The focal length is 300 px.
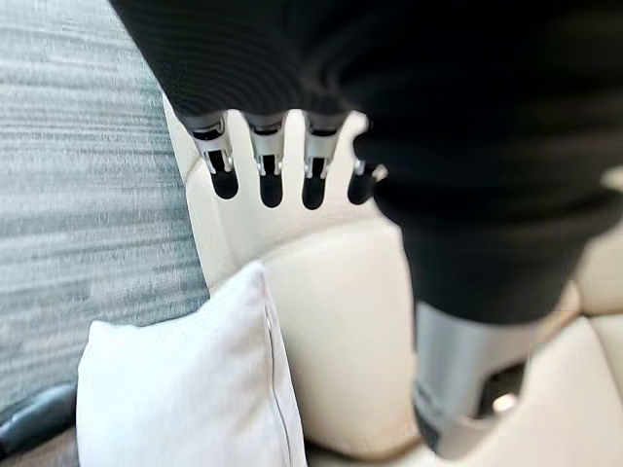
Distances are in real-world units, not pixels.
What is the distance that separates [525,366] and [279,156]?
0.149 m

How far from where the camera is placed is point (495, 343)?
0.066 m

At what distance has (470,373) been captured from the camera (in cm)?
7.1

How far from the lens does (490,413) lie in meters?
0.074

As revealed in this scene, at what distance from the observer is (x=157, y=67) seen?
77mm

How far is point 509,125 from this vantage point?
0.154 ft

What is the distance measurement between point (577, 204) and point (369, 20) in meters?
0.046

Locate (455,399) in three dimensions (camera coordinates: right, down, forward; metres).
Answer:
(0.034, 0.036, 0.075)

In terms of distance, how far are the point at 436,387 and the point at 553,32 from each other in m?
0.074

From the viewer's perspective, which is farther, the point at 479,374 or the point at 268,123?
the point at 268,123

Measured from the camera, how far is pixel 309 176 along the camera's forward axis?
18.3 cm

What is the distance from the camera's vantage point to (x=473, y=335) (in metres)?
0.066

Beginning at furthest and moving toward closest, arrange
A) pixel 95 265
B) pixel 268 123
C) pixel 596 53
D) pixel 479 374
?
pixel 95 265, pixel 268 123, pixel 479 374, pixel 596 53

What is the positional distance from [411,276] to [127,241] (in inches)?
30.09

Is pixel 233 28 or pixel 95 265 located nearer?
pixel 233 28

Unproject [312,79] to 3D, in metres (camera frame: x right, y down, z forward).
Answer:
(-0.001, -0.037, 0.066)

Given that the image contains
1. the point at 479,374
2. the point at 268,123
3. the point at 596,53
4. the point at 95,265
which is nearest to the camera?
the point at 596,53

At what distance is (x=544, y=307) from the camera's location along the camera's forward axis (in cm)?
6.2

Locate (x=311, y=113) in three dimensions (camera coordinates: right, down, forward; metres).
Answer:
(-0.002, -0.045, 0.100)

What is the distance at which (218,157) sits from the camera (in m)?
0.157

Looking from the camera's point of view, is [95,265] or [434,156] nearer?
[434,156]
